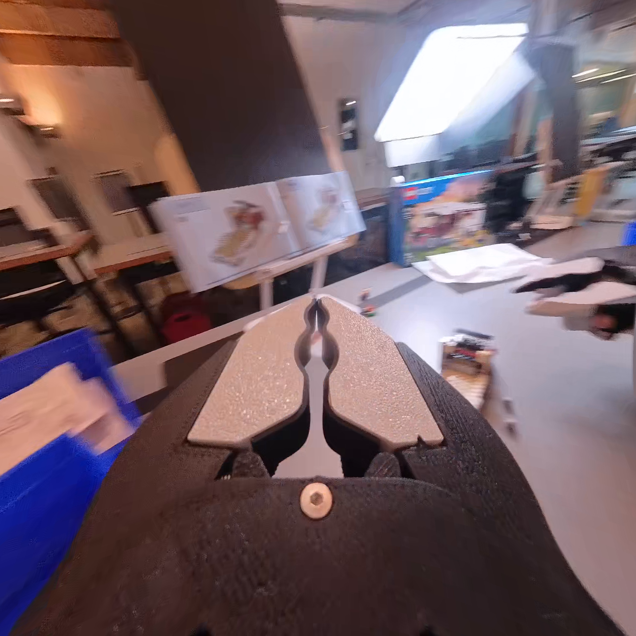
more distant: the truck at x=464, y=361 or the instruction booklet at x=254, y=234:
the instruction booklet
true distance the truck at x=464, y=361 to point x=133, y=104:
6.8 m
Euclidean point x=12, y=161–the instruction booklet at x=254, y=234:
4.5 m
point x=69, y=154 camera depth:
4.5 m
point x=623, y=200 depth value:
1.2 m
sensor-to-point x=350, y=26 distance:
4.2 m
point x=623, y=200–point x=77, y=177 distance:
6.7 m
